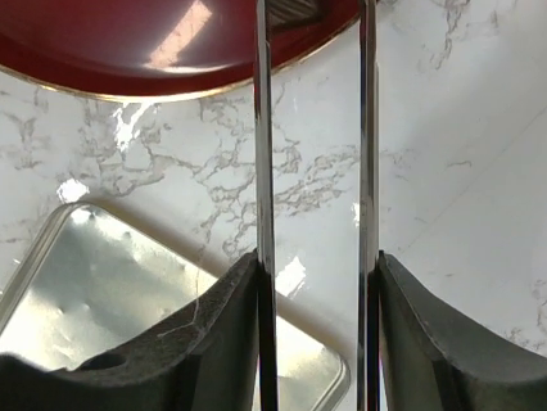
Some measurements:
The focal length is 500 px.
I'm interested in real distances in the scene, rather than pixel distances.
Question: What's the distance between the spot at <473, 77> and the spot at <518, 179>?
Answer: Somewhere around 5.9 centimeters.

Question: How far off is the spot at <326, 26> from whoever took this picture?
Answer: Roughly 22.8 centimeters.

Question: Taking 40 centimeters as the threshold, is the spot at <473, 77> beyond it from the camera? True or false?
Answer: false

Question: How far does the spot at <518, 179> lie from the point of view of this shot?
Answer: Close to 25.3 centimeters.

